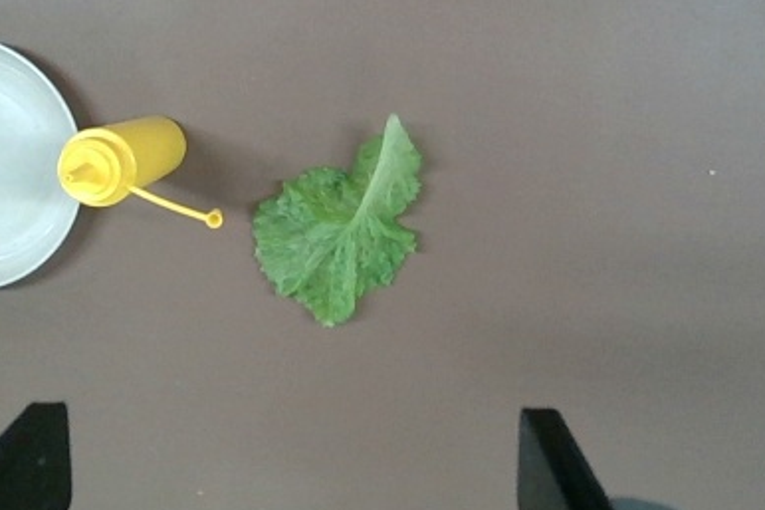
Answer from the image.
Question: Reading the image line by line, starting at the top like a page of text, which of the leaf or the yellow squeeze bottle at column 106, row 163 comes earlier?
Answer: The yellow squeeze bottle.

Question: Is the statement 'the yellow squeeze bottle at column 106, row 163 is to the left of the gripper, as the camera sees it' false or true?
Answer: True.

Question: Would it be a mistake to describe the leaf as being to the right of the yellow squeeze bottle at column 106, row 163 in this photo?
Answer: No.

